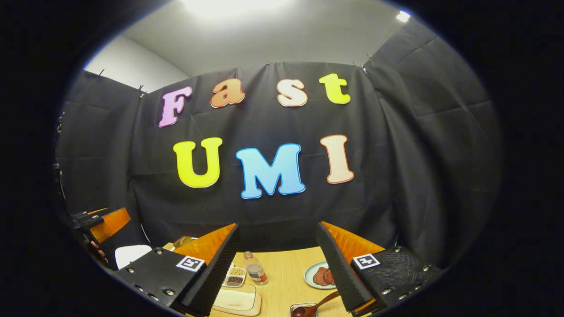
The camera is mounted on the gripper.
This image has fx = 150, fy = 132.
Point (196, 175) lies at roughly 75.3 centimeters from the camera.
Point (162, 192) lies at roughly 70.8 centimeters from the camera.
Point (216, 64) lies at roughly 164.0 centimeters from the camera.
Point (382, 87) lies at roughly 78.0 centimeters from the camera.
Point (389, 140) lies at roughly 76.8 centimeters from the camera.
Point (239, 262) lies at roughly 55.6 centimeters from the camera.
